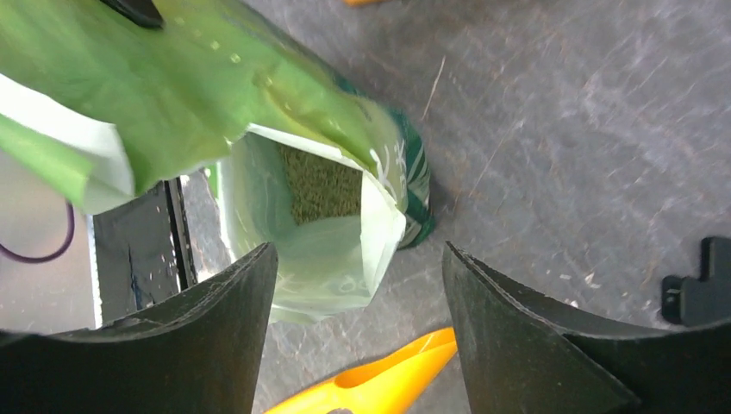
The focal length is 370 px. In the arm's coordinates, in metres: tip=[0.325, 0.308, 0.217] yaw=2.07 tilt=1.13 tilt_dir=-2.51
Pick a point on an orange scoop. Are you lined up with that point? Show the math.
Orange scoop: pixel (379, 387)
Spot straight below the gripper: (373, 257)
Error right in the image ≈ -0.029 m
Error up in the image ≈ -0.086 m
Image right, in the arm's axes = (cos(yaw), sin(yaw)) = (cos(2.07), sin(2.07)) = (-0.479, 0.878)
Image up, in the arm's axes = (-sin(yaw), cos(yaw)) = (-0.878, -0.479)
Move = error right × image right + error up × image up = -0.029 × (-0.479, 0.878) + (-0.086) × (-0.878, -0.479) = (0.089, 0.016) m
Target = tip + move = (0.325, 0.308) + (0.089, 0.016) = (0.414, 0.324) m
Length of the move = √(0.089² + 0.016²) = 0.090 m
Lined up (within 0.02 m)? 0.090 ≥ 0.02, so no
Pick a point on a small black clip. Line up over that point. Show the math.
Small black clip: pixel (140, 19)
Spot straight below the gripper: (373, 257)
Error right in the image ≈ -0.091 m
Error up in the image ≈ 0.103 m
Image right, in the arm's axes = (cos(yaw), sin(yaw)) = (cos(2.07), sin(2.07)) = (-0.479, 0.878)
Image up, in the arm's axes = (-sin(yaw), cos(yaw)) = (-0.878, -0.479)
Move = error right × image right + error up × image up = -0.091 × (-0.479, 0.878) + 0.103 × (-0.878, -0.479) = (-0.047, -0.129) m
Target = tip + move = (0.325, 0.308) + (-0.047, -0.129) = (0.278, 0.179) m
Length of the move = √((-0.047)² + (-0.129)²) = 0.137 m
Lined up to begin with (within 0.02 m)? 0.137 ≥ 0.02, so no
